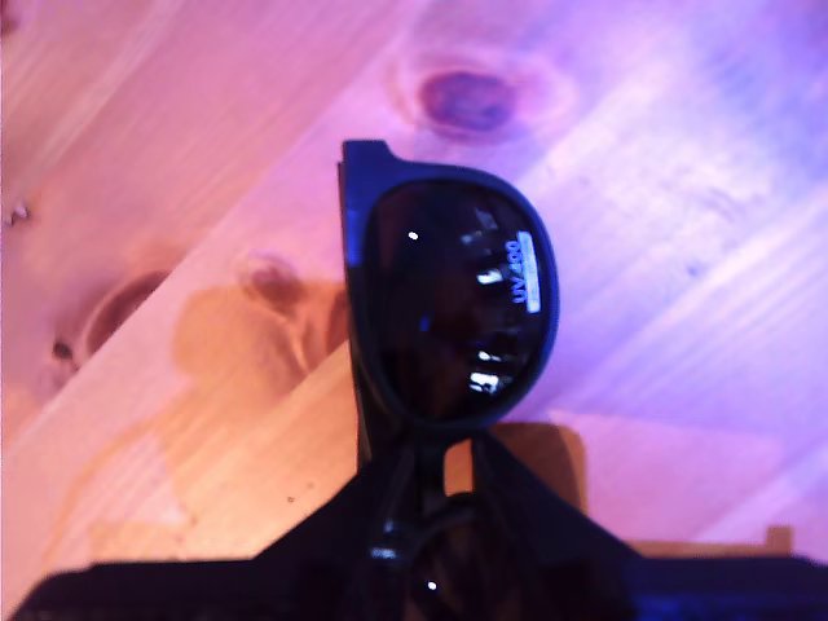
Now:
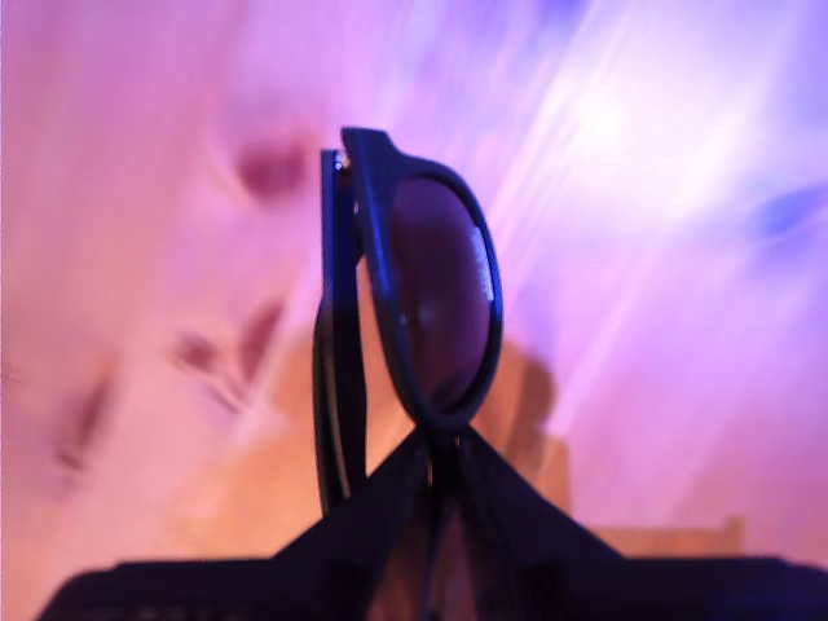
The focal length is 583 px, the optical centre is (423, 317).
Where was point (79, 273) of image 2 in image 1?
[167, 135]
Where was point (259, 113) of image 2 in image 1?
[477, 18]
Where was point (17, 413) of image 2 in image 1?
[25, 275]
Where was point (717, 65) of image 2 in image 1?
out of view
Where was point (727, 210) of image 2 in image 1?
out of view
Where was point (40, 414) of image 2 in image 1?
[54, 288]
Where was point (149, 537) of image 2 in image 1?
[137, 480]
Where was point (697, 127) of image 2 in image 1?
out of view
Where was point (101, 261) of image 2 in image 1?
[200, 131]
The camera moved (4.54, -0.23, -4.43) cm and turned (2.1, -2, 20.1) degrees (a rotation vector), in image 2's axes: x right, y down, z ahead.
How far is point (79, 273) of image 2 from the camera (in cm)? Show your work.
Same point in image 1: (167, 135)
Lens distortion: small
With the camera's turn undone = (167, 135) rotated by (-2.1, 2, -20.1) degrees = (151, 253)
Shift in x = 151 - 79 = 72 px
Pixels from centre = 151 - 423 = -272 px
Depth = (focal length * move right - pixels from centre * move ahead) / shift = (583 * 4.54 - (-272) * (-4.43)) / 72 = (2646.82 - 1204.96) / 72 = 1441.86 / 72 = 20.0 cm
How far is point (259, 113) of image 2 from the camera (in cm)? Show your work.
Same point in image 1: (477, 18)
Lens distortion: small
With the camera's turn undone = (477, 18) rotated by (-2.1, 2, -20.1) degrees = (395, 40)
Shift in x = 395 - 259 = 136 px
Pixels from centre = 395 - 423 = -28 px
Depth = (focal length * move right - pixels from centre * move ahead) / shift = (583 * 4.54 - (-28) * (-4.43)) / 136 = (2646.82 - 124.04) / 136 = 2522.78 / 136 = 18.5 cm
